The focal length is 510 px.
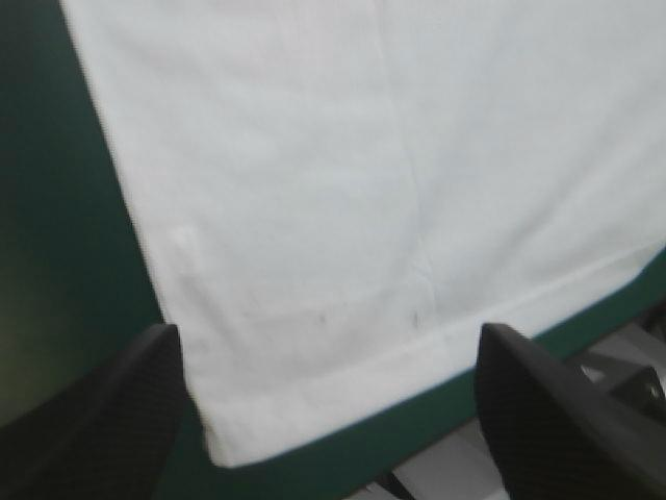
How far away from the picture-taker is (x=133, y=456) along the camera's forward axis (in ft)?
0.306

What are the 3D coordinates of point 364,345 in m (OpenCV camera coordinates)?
(0.018, 0.060, 0.255)

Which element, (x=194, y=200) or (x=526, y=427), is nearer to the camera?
(x=526, y=427)

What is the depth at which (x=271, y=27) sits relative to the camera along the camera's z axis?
0.755 feet

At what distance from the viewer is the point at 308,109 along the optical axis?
23.9cm

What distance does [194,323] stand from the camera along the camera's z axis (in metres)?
0.228

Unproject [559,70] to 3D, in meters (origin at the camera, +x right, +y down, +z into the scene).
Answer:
(0.122, -0.082, 0.276)

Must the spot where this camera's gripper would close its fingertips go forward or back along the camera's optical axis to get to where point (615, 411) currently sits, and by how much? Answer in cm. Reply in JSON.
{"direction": "back", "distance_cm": 3.9}

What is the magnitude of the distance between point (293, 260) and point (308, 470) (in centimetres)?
10.3

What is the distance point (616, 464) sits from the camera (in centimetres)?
6.7

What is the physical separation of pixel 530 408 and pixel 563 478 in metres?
0.014

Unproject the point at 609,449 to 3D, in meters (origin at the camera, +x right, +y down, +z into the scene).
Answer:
(0.038, 0.030, 0.070)

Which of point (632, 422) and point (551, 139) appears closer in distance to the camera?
point (632, 422)

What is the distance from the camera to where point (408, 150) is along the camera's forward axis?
256mm

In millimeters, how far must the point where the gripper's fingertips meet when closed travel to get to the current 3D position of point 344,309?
129

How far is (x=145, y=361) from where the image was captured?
9.7 centimetres

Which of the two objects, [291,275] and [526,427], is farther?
[291,275]

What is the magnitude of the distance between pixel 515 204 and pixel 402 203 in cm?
6.4

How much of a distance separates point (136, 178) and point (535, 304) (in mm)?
214

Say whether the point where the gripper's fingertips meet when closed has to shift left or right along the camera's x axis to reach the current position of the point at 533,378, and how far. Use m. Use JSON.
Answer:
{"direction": "right", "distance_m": 0.035}

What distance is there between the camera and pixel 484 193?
268mm

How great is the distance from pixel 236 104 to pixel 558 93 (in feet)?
0.559

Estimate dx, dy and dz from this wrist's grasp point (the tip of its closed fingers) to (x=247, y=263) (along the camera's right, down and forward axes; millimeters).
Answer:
(-39, -14, 115)

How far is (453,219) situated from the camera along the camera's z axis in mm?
264

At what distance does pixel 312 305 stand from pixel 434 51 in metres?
0.139
